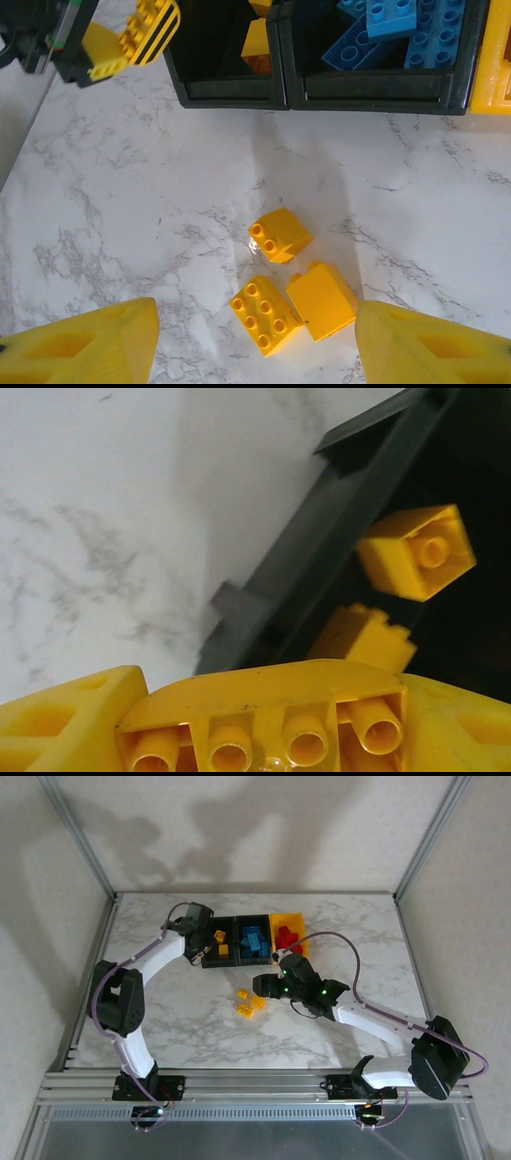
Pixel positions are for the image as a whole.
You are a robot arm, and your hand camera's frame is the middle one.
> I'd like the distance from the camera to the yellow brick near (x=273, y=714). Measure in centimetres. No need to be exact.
Approximately 8 centimetres.
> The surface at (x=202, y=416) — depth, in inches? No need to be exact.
Approximately 7 inches.
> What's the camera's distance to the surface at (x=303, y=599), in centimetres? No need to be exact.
Approximately 10 centimetres.
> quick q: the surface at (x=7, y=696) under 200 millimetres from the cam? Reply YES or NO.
YES.
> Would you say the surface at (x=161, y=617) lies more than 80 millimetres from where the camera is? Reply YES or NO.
YES.
